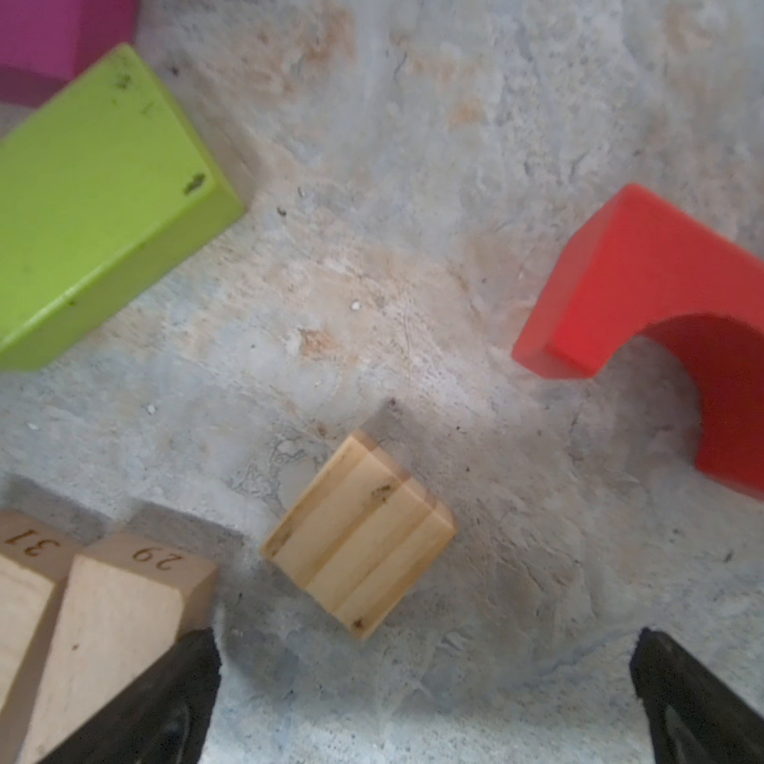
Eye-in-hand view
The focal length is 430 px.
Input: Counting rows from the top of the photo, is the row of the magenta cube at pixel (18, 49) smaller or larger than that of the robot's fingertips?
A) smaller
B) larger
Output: A)
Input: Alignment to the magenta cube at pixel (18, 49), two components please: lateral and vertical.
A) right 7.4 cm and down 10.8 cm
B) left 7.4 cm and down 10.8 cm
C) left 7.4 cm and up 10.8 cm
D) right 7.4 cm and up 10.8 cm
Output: C)
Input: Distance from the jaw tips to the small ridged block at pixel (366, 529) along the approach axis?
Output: 0.7 cm
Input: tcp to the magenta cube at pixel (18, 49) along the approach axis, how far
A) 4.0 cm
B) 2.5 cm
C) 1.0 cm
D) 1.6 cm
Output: A)
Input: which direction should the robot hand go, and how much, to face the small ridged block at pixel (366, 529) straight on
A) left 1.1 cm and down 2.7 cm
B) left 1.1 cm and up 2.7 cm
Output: B)
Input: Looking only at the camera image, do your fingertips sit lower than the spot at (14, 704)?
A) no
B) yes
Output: A)
